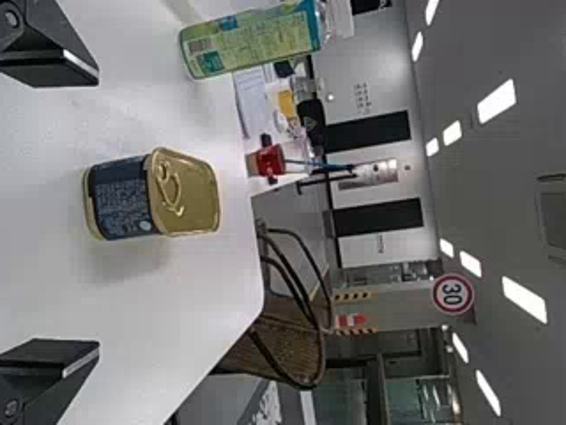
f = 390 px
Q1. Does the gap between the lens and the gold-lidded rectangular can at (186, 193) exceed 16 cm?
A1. Yes

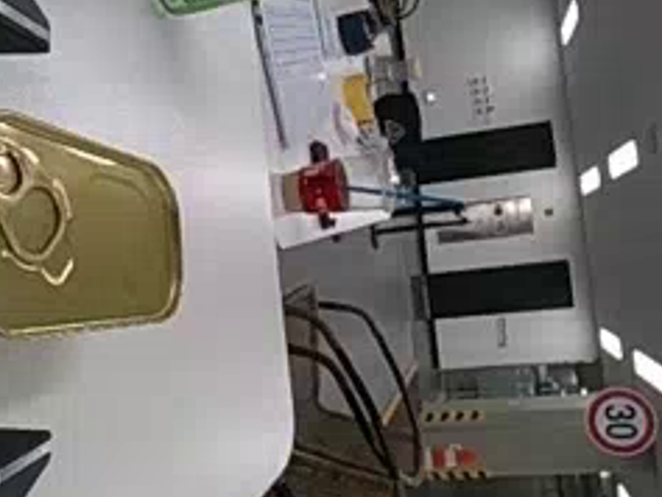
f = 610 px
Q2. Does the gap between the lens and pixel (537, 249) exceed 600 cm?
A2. Yes

